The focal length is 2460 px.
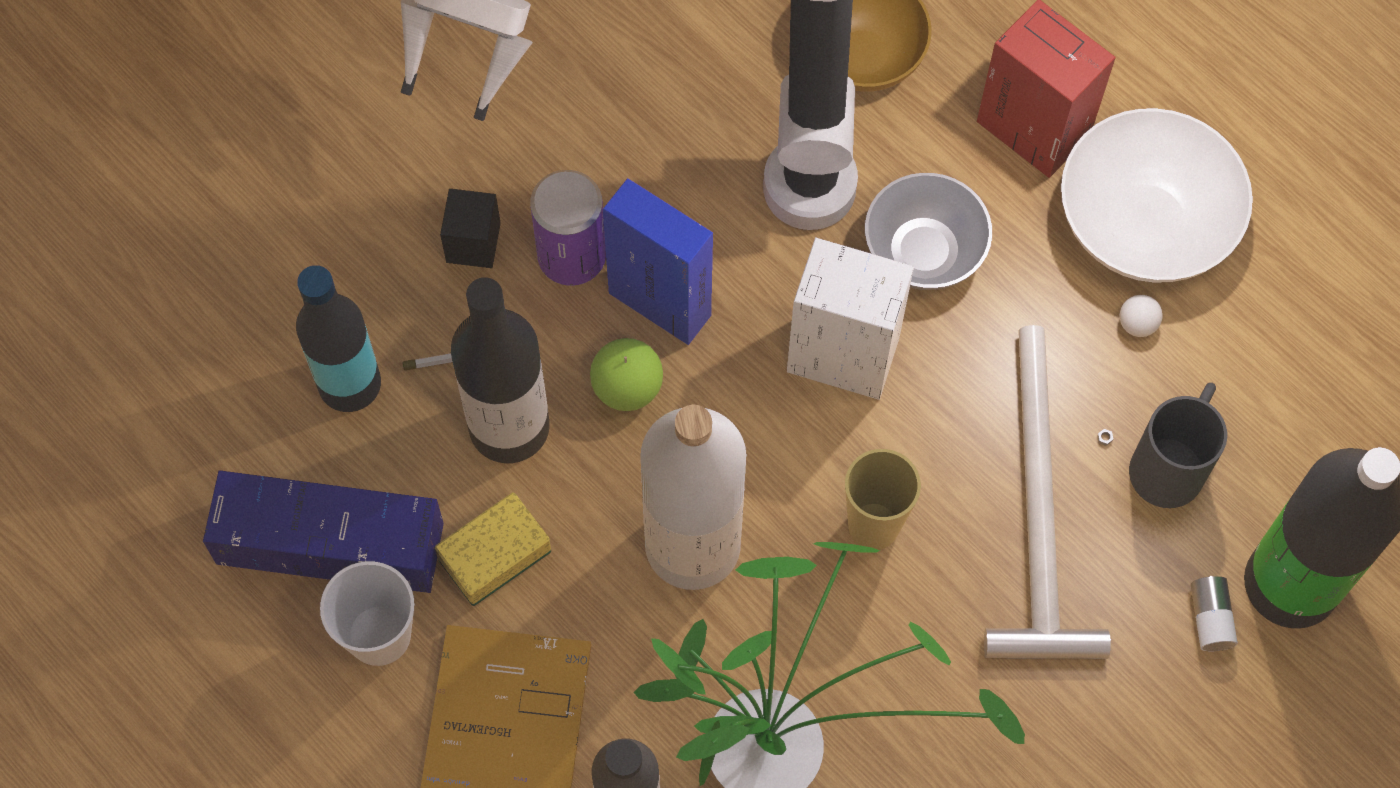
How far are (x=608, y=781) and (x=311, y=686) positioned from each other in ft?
1.073

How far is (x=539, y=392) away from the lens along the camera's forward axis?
2.186 meters

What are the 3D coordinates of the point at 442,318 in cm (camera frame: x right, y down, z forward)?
(-24.5, -7.2, 234.1)

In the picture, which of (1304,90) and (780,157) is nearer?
(780,157)

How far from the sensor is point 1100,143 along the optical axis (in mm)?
2372

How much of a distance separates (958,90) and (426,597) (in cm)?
72.7

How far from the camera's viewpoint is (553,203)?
2.251m

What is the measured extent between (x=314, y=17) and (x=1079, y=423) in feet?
2.819

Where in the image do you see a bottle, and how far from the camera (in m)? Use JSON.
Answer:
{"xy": [693, 496], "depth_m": 2.019}

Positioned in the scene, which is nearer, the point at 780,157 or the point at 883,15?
the point at 780,157

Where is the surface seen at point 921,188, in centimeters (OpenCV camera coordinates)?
(21.3, -19.7, 236.2)

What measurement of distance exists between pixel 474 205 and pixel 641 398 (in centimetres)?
24.5

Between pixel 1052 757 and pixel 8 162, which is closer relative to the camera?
pixel 1052 757

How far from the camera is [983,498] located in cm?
227.6

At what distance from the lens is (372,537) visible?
2.186 meters

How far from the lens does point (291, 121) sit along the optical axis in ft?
7.933

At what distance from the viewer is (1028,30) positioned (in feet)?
7.484

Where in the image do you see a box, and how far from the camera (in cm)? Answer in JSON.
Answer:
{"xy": [1044, 87], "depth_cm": 227.1}

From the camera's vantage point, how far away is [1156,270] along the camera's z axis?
234.7cm
